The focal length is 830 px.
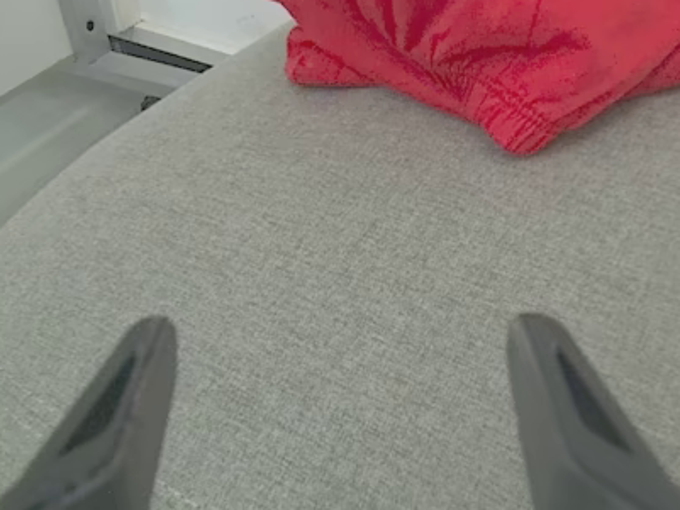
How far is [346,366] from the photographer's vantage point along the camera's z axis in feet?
0.781

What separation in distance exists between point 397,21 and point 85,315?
14.5cm

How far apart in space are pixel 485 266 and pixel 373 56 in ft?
0.353

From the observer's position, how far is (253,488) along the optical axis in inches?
8.74

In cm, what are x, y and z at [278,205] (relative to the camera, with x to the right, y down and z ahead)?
(-2.1, -1.6, 29.0)

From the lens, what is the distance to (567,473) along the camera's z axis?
84 millimetres

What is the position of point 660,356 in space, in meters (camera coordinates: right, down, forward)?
(0.087, 0.028, 0.222)

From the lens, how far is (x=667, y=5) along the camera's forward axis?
0.934ft

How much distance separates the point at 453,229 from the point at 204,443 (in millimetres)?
103

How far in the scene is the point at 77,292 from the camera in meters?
0.287

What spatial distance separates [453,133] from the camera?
30.5cm

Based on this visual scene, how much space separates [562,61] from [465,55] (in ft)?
0.102

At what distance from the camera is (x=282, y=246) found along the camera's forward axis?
275 millimetres

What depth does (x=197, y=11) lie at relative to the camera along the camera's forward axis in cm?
101.7

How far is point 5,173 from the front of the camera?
3.468ft

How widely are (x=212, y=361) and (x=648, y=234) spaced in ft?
0.452

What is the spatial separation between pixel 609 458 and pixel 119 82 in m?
1.058

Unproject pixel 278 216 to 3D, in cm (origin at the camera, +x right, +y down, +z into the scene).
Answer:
(-2.0, -1.3, 28.6)
